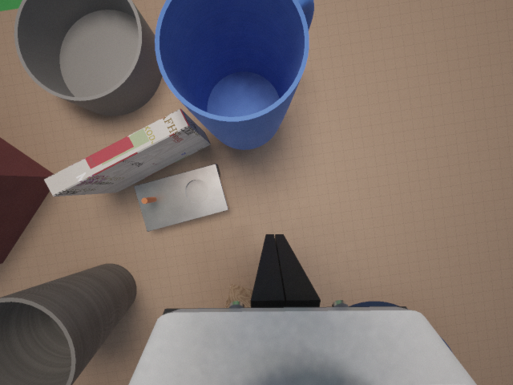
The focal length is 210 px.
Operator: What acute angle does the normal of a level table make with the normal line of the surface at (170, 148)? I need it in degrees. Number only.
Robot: 90
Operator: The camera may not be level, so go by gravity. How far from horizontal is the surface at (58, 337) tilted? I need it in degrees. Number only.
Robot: 82
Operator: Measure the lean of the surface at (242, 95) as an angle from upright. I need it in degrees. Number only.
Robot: 90
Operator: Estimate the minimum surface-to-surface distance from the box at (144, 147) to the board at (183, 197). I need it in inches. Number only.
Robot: 0.2
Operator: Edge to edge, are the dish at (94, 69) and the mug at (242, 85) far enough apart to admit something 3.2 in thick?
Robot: No.
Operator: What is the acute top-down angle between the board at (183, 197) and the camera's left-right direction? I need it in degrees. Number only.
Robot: 15
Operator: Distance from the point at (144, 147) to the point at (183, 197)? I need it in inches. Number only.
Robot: 2.9
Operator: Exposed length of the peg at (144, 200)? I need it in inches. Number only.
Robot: 0.7
